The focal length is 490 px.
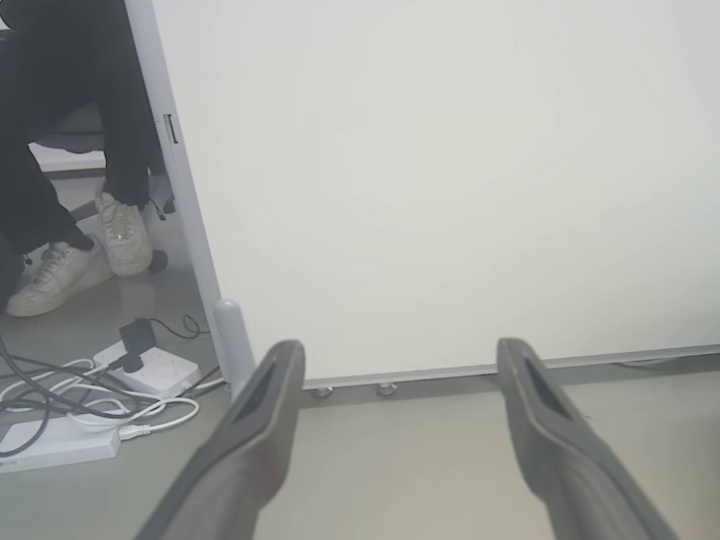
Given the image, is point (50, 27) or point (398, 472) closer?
point (398, 472)

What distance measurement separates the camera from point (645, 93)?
0.63 meters

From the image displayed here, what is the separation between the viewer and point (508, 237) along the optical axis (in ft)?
2.35

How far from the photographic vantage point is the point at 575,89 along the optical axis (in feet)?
2.06

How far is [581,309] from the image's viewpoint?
77.4 centimetres

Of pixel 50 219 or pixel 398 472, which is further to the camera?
pixel 50 219

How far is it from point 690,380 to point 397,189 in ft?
2.24

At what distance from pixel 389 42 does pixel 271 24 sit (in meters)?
0.14

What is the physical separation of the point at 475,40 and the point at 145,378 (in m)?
0.84

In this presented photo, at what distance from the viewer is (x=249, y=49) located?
608 mm

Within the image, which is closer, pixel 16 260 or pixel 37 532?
pixel 37 532

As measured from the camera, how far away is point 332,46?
606mm

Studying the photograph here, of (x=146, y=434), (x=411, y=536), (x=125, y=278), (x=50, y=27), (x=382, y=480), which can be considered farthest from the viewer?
(x=125, y=278)

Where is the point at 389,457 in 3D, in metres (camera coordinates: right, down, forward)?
(0.048, 0.303, 0.756)

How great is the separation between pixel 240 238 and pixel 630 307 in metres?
0.64

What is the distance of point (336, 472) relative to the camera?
2.433 feet

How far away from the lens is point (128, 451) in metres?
0.83

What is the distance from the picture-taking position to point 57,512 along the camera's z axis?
0.72 metres

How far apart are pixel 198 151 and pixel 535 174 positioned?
0.45 meters

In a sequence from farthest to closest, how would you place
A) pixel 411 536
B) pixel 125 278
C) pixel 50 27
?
pixel 125 278 > pixel 50 27 > pixel 411 536

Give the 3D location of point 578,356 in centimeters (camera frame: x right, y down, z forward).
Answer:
(39.1, 15.3, 81.7)

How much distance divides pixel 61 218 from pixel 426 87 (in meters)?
1.14

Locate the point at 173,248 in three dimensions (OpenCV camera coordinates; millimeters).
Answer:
(-587, -65, 1613)
